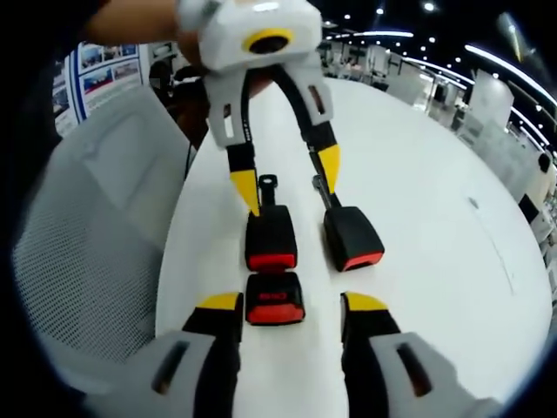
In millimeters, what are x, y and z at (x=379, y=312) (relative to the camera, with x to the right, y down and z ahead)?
(47, 49, 74)

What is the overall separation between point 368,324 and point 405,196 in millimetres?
271

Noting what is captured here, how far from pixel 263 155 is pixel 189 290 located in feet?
0.842

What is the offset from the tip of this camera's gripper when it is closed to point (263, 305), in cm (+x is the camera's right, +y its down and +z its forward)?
(-2.0, 0.9, 0.5)

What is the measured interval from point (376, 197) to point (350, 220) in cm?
10.3

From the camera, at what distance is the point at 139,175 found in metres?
0.202

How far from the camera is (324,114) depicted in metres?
0.133

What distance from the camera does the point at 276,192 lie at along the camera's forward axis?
26.2cm

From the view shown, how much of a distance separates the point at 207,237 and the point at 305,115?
171 millimetres

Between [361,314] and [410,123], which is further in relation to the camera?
[410,123]

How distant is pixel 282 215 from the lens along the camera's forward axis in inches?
7.63

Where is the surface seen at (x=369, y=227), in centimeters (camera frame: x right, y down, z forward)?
(9.2, 1.5, 18.3)

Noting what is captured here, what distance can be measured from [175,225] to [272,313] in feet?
0.573

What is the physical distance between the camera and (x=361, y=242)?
17.1 cm

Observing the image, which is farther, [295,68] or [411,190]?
[411,190]

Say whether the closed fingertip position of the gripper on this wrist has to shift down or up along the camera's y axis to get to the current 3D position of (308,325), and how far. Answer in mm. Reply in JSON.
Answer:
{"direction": "down", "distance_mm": 41}

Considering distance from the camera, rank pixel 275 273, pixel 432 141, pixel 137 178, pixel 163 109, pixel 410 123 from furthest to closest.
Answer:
pixel 410 123
pixel 432 141
pixel 163 109
pixel 137 178
pixel 275 273

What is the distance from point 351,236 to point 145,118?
0.350m

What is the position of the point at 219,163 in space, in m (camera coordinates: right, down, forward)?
(-0.116, -0.091, 0.312)

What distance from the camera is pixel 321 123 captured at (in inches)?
5.41

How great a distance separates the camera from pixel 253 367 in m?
0.118

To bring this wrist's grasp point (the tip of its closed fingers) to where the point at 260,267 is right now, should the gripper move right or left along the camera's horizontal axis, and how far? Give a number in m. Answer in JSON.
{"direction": "left", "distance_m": 0.026}

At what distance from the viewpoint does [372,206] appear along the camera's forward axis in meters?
0.246

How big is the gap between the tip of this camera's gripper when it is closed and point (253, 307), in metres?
0.030

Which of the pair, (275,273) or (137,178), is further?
(137,178)

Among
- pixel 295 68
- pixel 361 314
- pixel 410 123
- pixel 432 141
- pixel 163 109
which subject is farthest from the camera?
pixel 410 123

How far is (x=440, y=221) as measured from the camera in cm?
22.8
